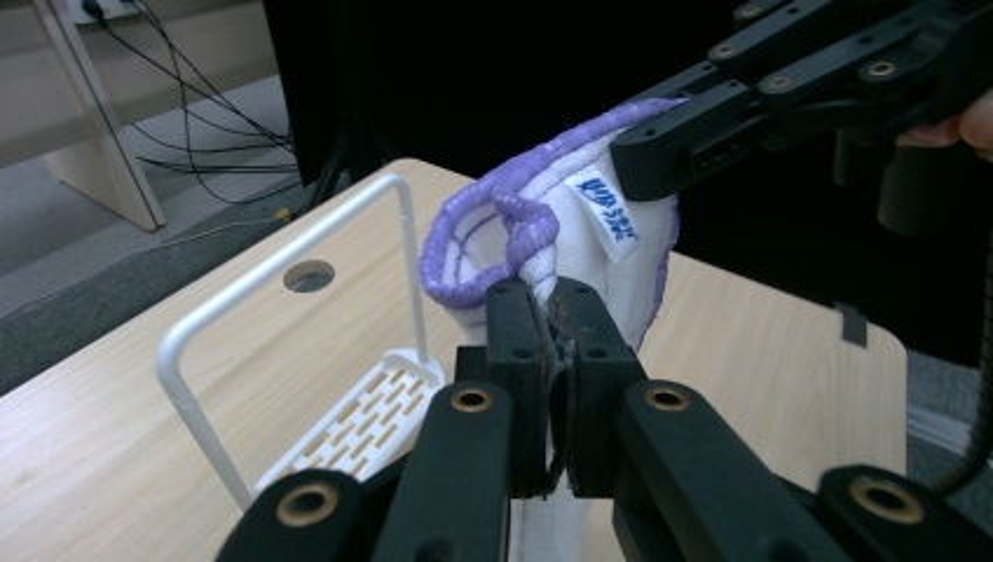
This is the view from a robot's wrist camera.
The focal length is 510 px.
Q1. Can u tell how long the small white label at pixel (600, 197) is
A1. 1.1 in.

Q2. At what distance from the camera does the small white label at pixel (600, 197) appear?
A2. 5.7 in.

Q3. Could you estimate how far the purple stitched hem at pixel (528, 216) is from the camera?
A3. 5.2 in.

